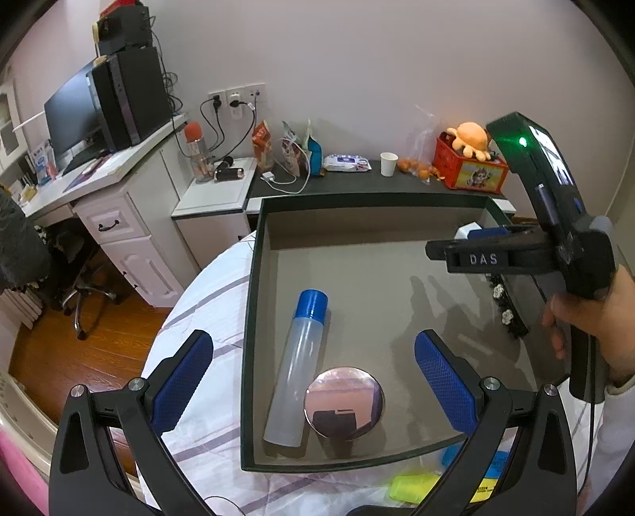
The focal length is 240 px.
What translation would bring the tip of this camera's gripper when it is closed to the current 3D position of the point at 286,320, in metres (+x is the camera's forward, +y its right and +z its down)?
(0.080, -0.022, 0.017)

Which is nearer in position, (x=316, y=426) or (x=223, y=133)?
(x=316, y=426)

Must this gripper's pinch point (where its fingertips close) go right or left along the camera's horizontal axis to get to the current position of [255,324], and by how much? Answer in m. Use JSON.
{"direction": "left", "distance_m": 0.040}

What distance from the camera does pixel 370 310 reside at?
0.699 feet

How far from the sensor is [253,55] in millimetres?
687

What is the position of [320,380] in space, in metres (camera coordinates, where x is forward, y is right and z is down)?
(0.129, 0.005, 0.068)

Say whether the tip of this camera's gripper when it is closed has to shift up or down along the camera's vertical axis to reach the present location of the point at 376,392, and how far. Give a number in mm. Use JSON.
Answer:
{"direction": "down", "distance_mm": 40}

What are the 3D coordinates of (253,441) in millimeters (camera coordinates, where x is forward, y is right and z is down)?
(123, -37, 116)

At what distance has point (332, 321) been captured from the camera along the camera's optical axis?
208 mm

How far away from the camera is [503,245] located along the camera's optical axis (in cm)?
11.1

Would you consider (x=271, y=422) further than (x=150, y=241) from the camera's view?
No

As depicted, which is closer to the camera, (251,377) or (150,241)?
(251,377)

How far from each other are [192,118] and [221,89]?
0.641 feet

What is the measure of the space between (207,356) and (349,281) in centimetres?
16.1

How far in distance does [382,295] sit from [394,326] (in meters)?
0.033

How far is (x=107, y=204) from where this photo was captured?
55.2 cm

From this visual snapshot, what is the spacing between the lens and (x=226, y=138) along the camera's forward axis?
946 mm

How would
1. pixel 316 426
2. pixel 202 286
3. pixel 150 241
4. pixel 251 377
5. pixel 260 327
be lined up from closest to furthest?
pixel 316 426 < pixel 251 377 < pixel 260 327 < pixel 202 286 < pixel 150 241

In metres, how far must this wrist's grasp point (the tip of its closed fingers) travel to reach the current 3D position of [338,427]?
0.061

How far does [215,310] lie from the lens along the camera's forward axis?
221 mm

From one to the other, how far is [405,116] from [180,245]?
3.579ft

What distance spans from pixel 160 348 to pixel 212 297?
0.252 ft

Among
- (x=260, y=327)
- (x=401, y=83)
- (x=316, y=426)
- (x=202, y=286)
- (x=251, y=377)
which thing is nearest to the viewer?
(x=316, y=426)

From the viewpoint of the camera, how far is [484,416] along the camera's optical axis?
4.8 centimetres

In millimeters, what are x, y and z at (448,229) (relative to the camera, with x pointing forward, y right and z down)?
(268, 170, -39)

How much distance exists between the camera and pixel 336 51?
68.3cm

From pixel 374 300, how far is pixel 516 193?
164.2 centimetres
